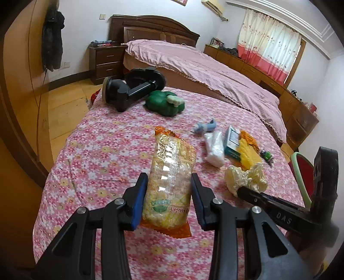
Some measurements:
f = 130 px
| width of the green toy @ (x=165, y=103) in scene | 90mm |
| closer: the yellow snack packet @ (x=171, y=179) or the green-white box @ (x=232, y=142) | the yellow snack packet |
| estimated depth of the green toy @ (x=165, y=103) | 279mm |
